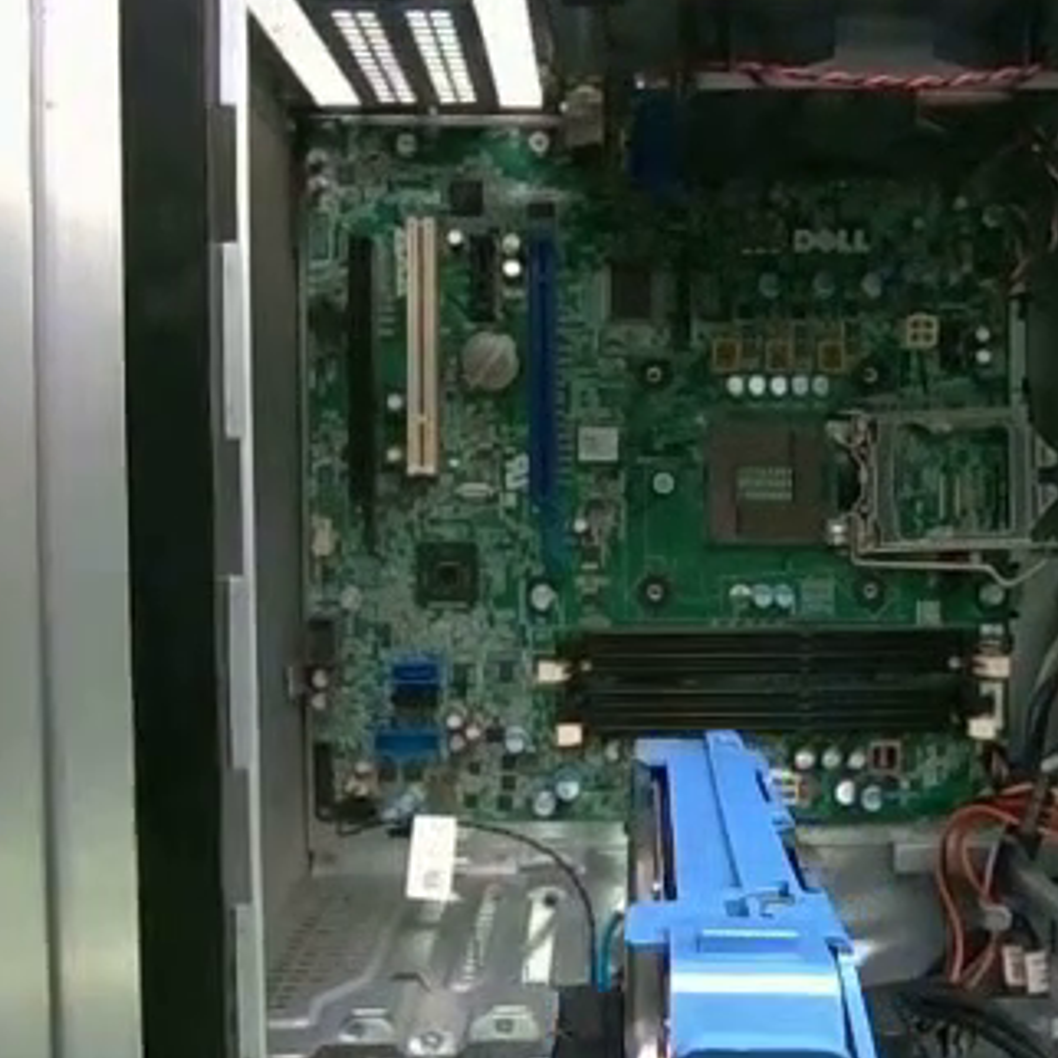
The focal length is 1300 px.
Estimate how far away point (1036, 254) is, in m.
0.449
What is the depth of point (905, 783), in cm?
45.9
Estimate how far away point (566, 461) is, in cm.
45.0
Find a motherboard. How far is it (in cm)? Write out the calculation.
Position in the image: (668, 461)
Edge pixels: (307, 473), (1046, 473)
Size in pixels = 1046 − 307 = 739 px
Real size ≈ 25.0 cm
Depth = focal length × real size ÷ size in pixels = 1300 × 25.0 ÷ 739 = 44.0 cm
